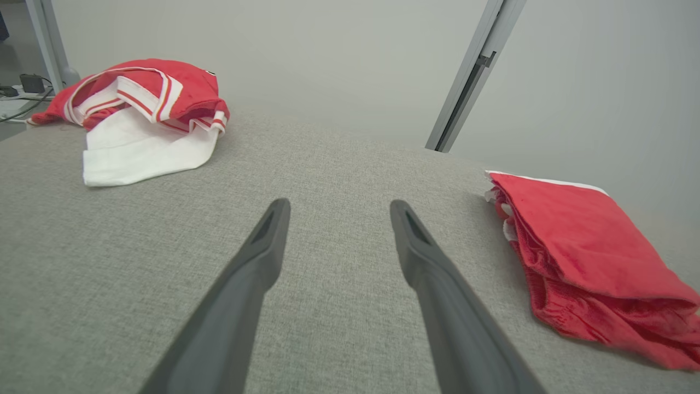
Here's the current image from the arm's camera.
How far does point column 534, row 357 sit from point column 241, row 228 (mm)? 220 mm
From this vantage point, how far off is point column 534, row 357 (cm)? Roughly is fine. 17 cm
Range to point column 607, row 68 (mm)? 572 mm
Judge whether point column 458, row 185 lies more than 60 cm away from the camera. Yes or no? no
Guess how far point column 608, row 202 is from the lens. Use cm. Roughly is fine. 26 cm
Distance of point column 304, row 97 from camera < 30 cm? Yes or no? no
